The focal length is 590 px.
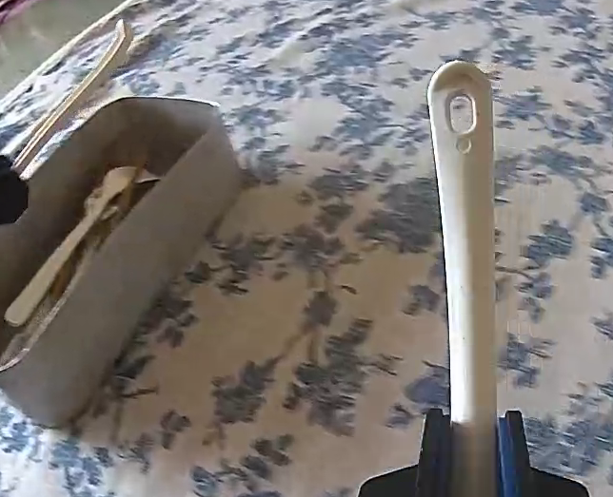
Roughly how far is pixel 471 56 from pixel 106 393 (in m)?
0.356

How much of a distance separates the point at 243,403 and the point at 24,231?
0.206 m

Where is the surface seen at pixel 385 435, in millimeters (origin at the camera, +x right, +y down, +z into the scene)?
(31, 79, 237)

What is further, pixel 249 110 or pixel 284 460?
pixel 249 110

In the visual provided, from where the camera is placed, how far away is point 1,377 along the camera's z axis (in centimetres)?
25.2

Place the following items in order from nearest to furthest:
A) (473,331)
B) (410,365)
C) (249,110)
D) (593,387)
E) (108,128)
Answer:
1. (473,331)
2. (593,387)
3. (410,365)
4. (108,128)
5. (249,110)

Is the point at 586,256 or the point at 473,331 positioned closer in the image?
the point at 473,331

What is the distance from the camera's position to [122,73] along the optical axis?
1.864 ft

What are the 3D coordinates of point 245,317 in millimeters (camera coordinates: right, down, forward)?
(-32, 35, 303)

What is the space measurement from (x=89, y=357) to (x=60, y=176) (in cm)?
15.3

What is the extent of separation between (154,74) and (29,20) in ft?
1.793

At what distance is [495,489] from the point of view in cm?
10.3

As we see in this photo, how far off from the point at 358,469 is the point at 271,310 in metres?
0.101

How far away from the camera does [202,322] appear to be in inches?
12.15

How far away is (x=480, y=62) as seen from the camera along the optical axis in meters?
0.426

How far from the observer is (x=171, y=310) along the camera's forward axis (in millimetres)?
321

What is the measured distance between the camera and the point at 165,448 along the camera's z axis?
26.1cm

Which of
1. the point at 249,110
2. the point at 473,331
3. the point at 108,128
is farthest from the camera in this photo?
the point at 249,110

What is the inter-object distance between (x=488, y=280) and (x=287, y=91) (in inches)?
13.89

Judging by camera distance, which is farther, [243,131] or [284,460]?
[243,131]

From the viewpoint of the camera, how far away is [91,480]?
0.850 feet

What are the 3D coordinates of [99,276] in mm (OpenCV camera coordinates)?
(-106, 12, 285)

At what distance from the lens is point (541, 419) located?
22.2cm
